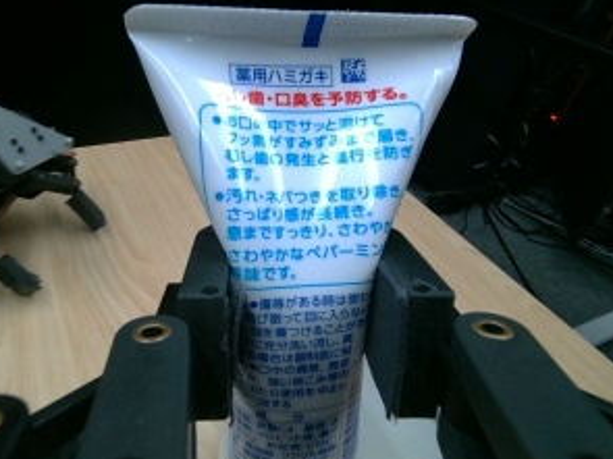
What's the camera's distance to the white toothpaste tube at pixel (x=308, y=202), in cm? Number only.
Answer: 8.0
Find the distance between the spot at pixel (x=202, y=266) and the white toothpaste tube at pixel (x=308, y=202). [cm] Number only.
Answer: 2.2
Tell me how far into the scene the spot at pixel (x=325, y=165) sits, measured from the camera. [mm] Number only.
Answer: 80
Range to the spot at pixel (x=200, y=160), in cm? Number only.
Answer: 7.8
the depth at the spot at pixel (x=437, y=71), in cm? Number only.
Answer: 8.2
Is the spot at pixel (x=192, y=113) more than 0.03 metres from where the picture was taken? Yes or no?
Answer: Yes
